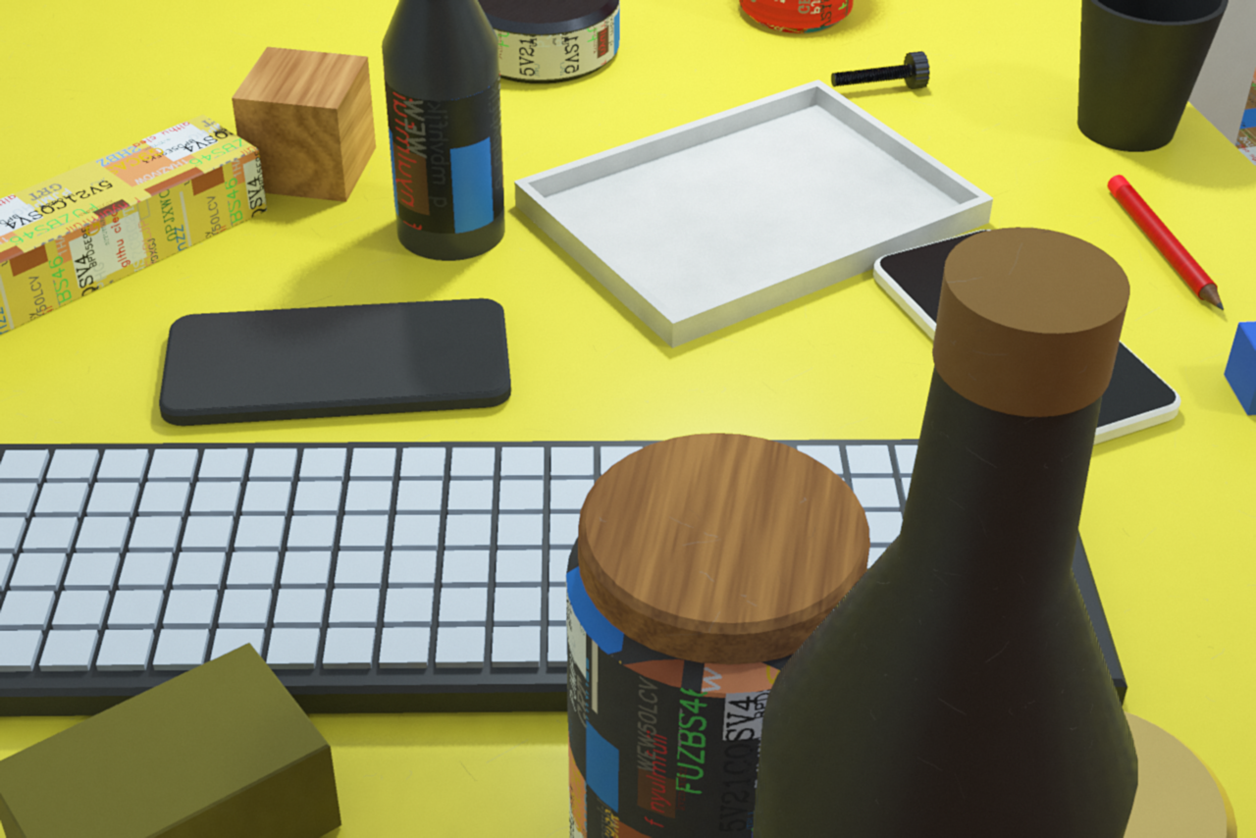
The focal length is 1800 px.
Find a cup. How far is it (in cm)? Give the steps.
Pixel: (1140, 68)
Edges: (1078, 72), (1197, 76)
Apparent span = sqrt((1197 - 1078)**2 + (76 - 72)**2) = 119 px
Physical span ~ 5.6 cm
Distance = focal length * physical span / apparent span = 1800 * 5.6 / 119 = 84.7 cm
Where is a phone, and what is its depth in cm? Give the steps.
Pixel: (335, 362)
Edges: (163, 371), (508, 351)
Apparent span = sqrt((508 - 163)**2 + (371 - 351)**2) = 346 px
Physical span ~ 14.2 cm
Distance = focal length * physical span / apparent span = 1800 * 14.2 / 346 = 73.9 cm
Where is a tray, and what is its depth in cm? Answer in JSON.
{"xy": [748, 209], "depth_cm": 85.1}
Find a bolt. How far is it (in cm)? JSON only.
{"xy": [908, 72], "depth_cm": 93.9}
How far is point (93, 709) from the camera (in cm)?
60.7
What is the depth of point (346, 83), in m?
0.843
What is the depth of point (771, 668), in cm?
45.9
